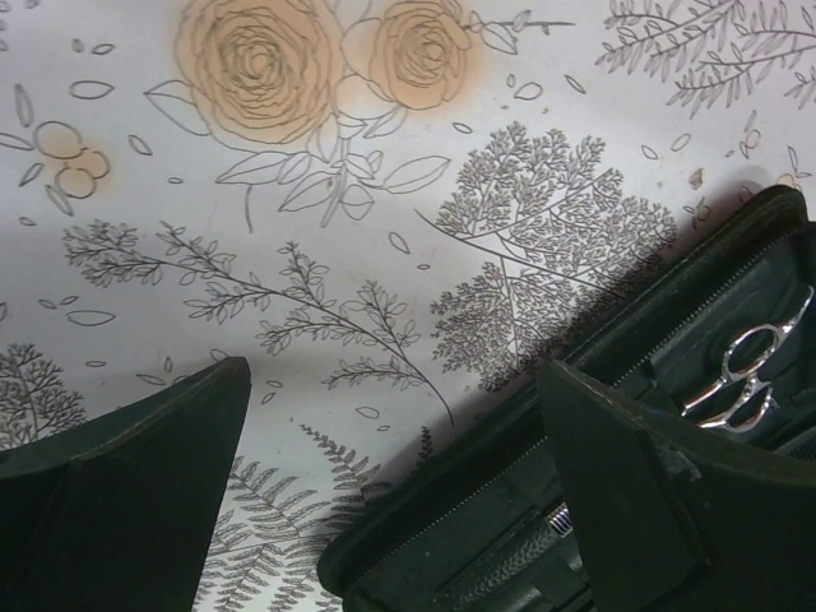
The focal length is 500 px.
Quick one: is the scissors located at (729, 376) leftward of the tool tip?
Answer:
no
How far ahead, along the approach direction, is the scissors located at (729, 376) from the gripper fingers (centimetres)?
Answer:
2.1
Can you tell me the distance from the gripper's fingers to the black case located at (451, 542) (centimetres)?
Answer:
8.4
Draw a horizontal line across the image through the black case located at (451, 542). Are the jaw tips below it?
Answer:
no
